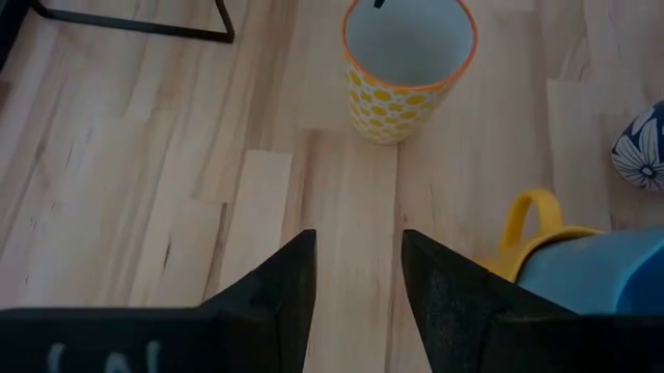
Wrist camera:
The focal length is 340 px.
Prompt: Is the blue-and-white patterned mug at a distance of less than 0.2 metres from the tips of the gripper fingers? Return a boolean.
Response: false

